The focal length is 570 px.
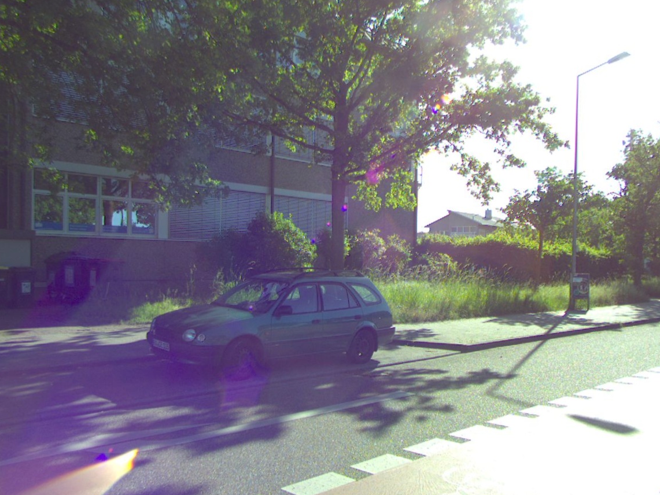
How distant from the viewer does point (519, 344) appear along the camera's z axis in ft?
39.4

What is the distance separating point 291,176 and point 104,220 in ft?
28.1

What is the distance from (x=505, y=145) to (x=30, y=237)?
49.2ft

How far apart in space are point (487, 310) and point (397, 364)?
29.1ft

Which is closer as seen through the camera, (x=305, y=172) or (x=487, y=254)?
(x=305, y=172)

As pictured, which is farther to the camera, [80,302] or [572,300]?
[572,300]

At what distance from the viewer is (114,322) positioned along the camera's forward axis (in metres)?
11.7

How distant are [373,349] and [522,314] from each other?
371 inches

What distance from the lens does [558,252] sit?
30.8m

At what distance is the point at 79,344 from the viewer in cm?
902

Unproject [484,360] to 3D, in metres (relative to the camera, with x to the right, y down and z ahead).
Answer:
(2.58, 1.84, 9.90)

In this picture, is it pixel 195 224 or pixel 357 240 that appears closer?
pixel 195 224

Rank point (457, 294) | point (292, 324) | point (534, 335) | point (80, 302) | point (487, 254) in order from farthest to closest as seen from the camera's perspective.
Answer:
point (487, 254) > point (457, 294) > point (80, 302) > point (534, 335) > point (292, 324)

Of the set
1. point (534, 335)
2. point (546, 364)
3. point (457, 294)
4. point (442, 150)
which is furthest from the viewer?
point (442, 150)

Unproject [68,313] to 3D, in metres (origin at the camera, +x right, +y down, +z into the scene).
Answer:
(-5.93, 1.43, 12.47)

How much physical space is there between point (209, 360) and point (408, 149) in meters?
12.1

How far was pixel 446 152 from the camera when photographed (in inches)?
750

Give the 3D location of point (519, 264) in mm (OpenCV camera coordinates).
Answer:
(9037, 811, 28623)

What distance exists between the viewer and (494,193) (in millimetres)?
19605

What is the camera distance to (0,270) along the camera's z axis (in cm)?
1366

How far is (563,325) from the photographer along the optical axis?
48.6 feet

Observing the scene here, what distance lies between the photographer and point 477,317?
16329mm

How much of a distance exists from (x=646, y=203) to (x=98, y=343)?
31.7m
